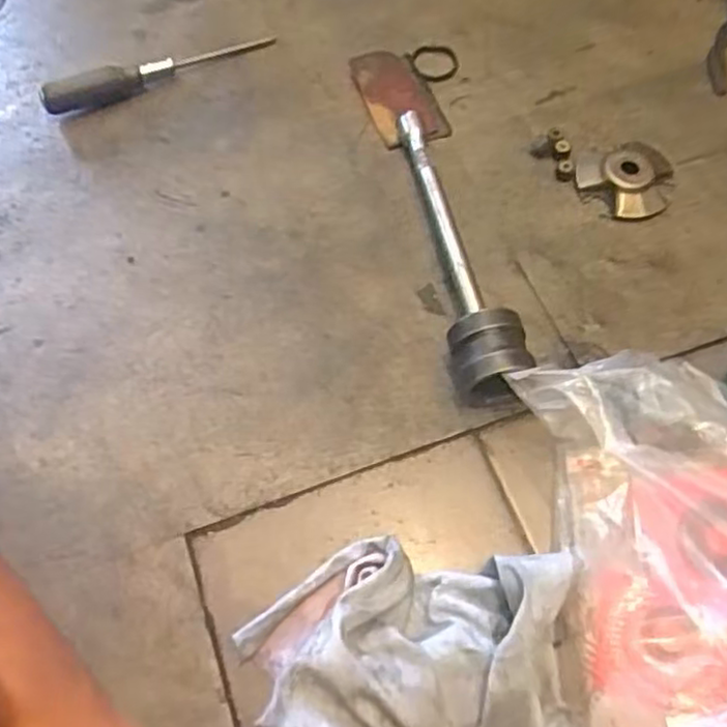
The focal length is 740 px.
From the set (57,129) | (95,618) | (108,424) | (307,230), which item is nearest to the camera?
(95,618)

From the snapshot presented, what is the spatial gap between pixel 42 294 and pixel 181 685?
31.1 cm

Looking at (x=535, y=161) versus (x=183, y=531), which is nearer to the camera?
(x=183, y=531)

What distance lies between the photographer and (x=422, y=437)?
503 millimetres

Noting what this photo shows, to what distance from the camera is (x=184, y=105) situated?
2.128 ft

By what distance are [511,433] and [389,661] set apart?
175 mm

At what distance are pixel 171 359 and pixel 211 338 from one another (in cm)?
3.3

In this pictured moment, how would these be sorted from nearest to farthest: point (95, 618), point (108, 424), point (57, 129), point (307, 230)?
point (95, 618)
point (108, 424)
point (307, 230)
point (57, 129)

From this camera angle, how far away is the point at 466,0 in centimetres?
67.0

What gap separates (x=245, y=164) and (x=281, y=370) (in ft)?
0.626

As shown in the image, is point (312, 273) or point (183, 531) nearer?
point (183, 531)

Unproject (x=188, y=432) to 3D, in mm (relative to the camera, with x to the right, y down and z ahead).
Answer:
(-121, 48, 514)

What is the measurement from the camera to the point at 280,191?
59.5cm

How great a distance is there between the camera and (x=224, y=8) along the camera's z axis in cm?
69.6

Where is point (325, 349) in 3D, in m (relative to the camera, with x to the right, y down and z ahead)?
(-0.028, -0.010, 0.538)

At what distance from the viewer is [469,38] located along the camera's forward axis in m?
0.654

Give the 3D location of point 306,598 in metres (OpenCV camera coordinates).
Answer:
(-0.035, 0.145, 0.456)

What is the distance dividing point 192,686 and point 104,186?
40.3 centimetres

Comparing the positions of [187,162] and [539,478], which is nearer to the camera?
[539,478]

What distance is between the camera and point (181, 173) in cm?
61.5

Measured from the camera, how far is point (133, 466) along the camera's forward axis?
50.3 centimetres

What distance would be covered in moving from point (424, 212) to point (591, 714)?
1.184 feet

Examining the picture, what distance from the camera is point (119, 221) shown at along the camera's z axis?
59.8 cm
